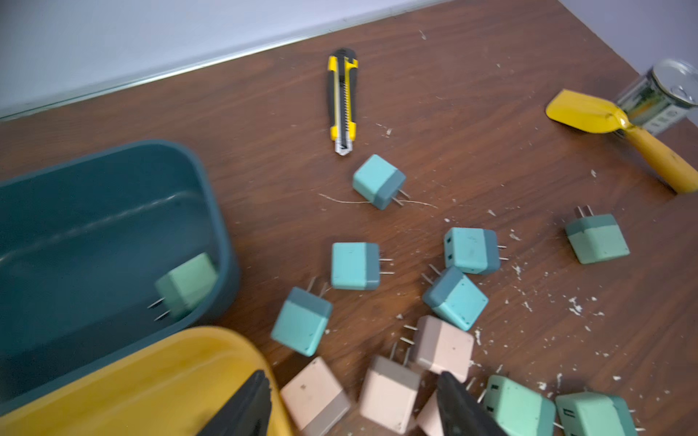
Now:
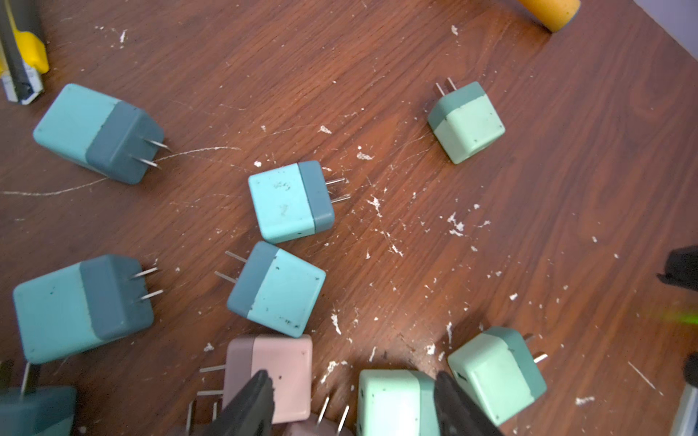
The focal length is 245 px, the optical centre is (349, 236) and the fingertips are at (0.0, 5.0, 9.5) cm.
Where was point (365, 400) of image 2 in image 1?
[500, 390]
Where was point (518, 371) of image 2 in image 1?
[620, 427]
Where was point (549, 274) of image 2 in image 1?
[652, 374]
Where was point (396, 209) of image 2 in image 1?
[531, 278]
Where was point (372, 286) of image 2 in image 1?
[506, 322]
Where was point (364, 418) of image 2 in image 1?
[498, 401]
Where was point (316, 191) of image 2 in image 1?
[491, 248]
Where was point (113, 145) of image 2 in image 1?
[389, 190]
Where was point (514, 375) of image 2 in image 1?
[616, 426]
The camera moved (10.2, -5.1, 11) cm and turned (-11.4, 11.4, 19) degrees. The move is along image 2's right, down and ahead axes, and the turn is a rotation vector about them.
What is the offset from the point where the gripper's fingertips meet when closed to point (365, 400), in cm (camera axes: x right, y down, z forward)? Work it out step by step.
Match in image 1: (500, 390)
Lens distortion: small
With the camera's turn undone = (500, 390) rotated by (11.4, -11.4, -19) degrees = (458, 279)
Shift in y = 279 - 400 = -121 px
Pixels from centre = 279 - 236 = 43 px
Depth = (focal length × move down - pixels from centre × move ahead) / shift = (245 × (-5.1) - 43 × 11) / (-121) = (-1249.5 - 473) / (-121) = -1722.5 / (-121) = 14.2 cm
Right of the camera ≈ 0.9 cm
Down from the camera ≈ 8.9 cm
Offset = (right, down, depth) - fingertips = (0.9, 8.9, 14.2) - (0.0, 5.0, 9.5) = (0.9, 3.9, 4.7) cm
Between the fingers? no
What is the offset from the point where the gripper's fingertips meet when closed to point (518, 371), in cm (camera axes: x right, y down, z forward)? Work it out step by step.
Match in image 1: (620, 427)
Lens distortion: small
With the camera's turn undone = (620, 427) rotated by (11.4, -11.4, -19) degrees = (542, 271)
Shift in y = 271 - 371 = -100 px
Pixels from centre = 271 - 236 = 35 px
Depth = (focal length × move down - pixels from centre × move ahead) / shift = (245 × (-5.1) - 35 × 11) / (-100) = (-1249.5 - 385) / (-100) = -1634.5 / (-100) = 16.3 cm
Right of the camera ≈ 11.3 cm
Down from the camera ≈ 8.3 cm
Offset = (right, down, depth) - fingertips = (11.3, 8.3, 16.3) - (0.0, 5.0, 9.5) = (11.3, 3.3, 6.8) cm
Between the fingers? no
